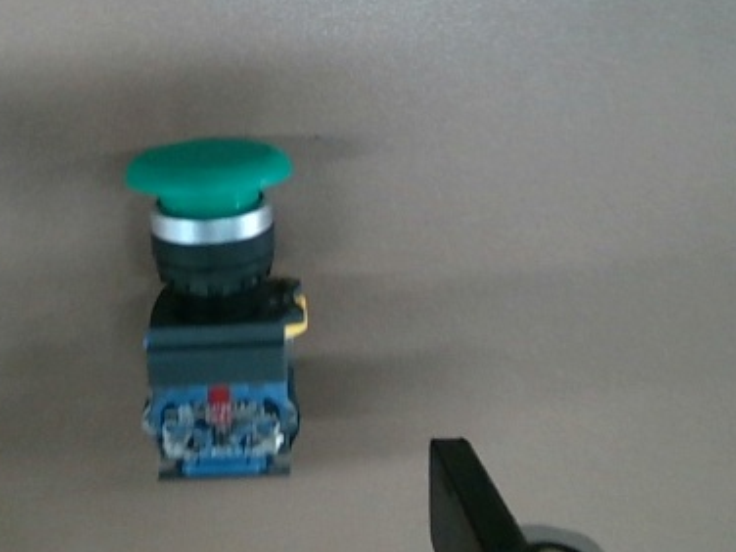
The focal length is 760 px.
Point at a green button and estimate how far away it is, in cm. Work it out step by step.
Pixel: (216, 177)
Opposite edges: (128, 179), (284, 179)
Apparent size = 284 - 128 = 156 px
Actual size: about 3.7 cm
Distance = focal length * actual size / apparent size = 760 * 3.7 / 156 = 18.0 cm
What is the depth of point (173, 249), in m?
0.18
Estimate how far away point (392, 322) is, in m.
0.20
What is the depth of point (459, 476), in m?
0.13
